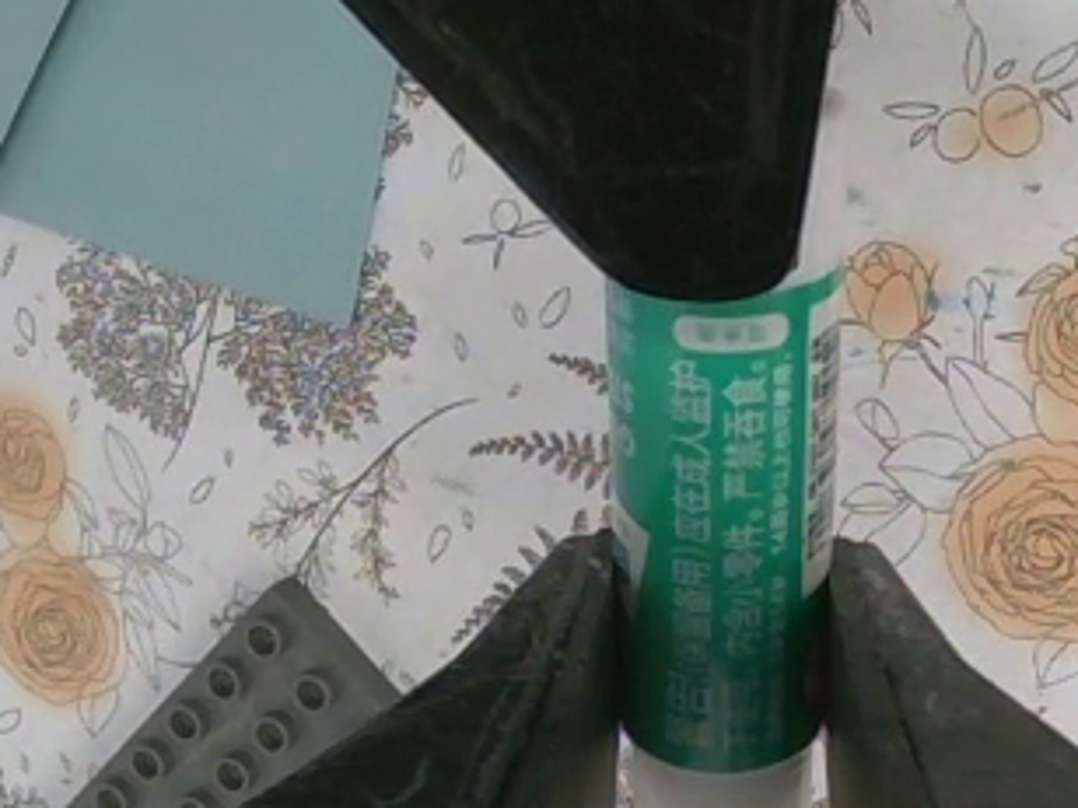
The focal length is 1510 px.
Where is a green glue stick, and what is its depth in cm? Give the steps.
Position in the image: (722, 365)
Opposite edges: (624, 571), (824, 571)
Size in the image = 824 − 624 = 200 px
Real size ≈ 1.7 cm
Distance from the camera = focal length × real size ÷ size in the image = 1510 × 1.7 ÷ 200 = 12.8 cm
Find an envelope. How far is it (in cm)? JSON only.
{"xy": [166, 85], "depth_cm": 32.1}
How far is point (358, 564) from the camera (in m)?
0.33
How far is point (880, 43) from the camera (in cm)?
27.8
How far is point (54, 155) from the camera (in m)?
0.33
